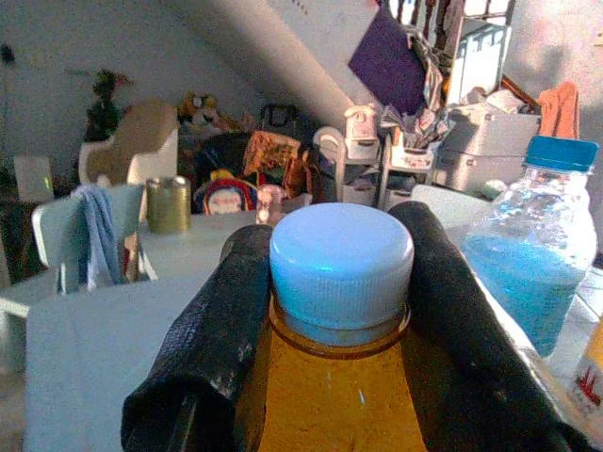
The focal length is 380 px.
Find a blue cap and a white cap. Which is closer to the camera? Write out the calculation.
Blue cap: at (562, 153), depth ≈ 19.6 cm
White cap: at (341, 263), depth ≈ 6.6 cm
Comparison: 6.6 < 19.6
Closer: white cap
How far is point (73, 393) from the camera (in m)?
0.27
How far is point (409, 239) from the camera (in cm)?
7.5
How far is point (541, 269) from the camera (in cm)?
19.0
